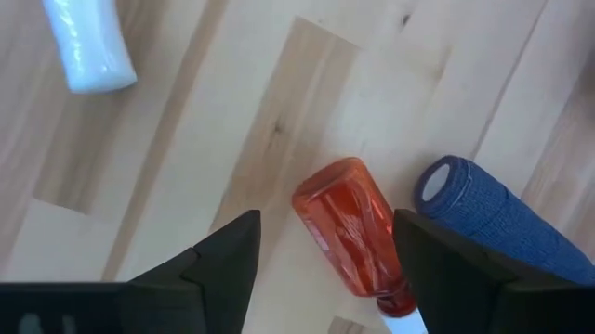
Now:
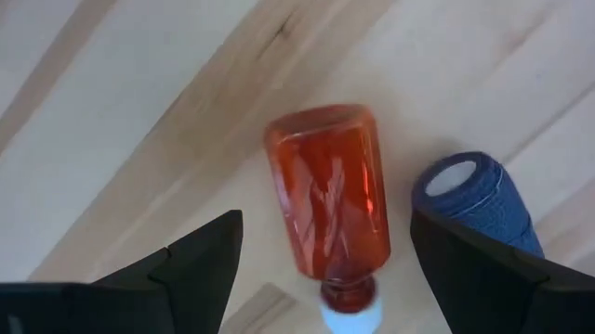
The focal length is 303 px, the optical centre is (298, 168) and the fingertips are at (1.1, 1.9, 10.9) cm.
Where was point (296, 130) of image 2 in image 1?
[313, 192]
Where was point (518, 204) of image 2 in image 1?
[492, 183]
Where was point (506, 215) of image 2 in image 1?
[485, 195]
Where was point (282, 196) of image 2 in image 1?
[320, 241]
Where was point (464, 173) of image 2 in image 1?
[444, 175]
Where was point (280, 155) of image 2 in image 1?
[308, 213]
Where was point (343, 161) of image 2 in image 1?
[354, 201]
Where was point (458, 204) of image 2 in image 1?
[448, 199]
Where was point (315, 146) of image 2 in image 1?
[329, 199]
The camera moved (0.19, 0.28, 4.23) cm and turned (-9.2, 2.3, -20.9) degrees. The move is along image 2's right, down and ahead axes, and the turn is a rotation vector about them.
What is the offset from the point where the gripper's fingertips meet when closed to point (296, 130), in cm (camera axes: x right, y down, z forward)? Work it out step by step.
Same point in image 1: (313, 192)
Lens distortion: small
Corrected for the turn = (313, 192) rotated by (9.2, -2.3, 20.9) degrees = (300, 146)
Parallax in y = 146 - 130 = 16 px
Pixels from centre = 146 - 168 = -22 px
Depth = (focal length × move down - pixels from centre × move ahead) / parallax = (303 × 0.28 - (-22) × 4.23) / 16 = (84.84 - (-93.06)) / 16 = 177.9 / 16 = 11.1 cm
Right of the camera = (x - centre x) × depth / focal length = (296 - 298) × 11.1 / 303 = -0.1 cm
Down from the camera = (y - centre y) × depth / focal length = (130 - 168) × 11.1 / 303 = -1.4 cm
Offset = (right, down, depth) - fingertips = (-0.1, -1.4, 11.1) - (1.1, 1.9, 10.9) = (-1.2, -3.3, 0.2) cm
Is that point where the fingertips would close? no
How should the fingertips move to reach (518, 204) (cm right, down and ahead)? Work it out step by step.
Same point in image 1: (492, 183)
Lens distortion: small
Corrected for the turn = (492, 183) rotated by (9.2, -2.3, 20.9) degrees = (464, 199)
Parallax in x = 464 - 518 = -54 px
Pixels from centre = 464 - 298 = 166 px
Depth = (focal length × move right - pixels from centre × move ahead) / parallax = (303 × 0.19 - 166 × 4.23) / (-54) = (57.57 - 702.18) / (-54) = -644.61 / (-54) = 11.9 cm
Right of the camera ≈ 8.8 cm
Down from the camera ≈ 1.4 cm
Offset = (right, down, depth) - fingertips = (8.8, 1.4, 11.9) - (1.1, 1.9, 10.9) = (7.7, -0.5, 1.0) cm
Is that point where the fingertips would close? no
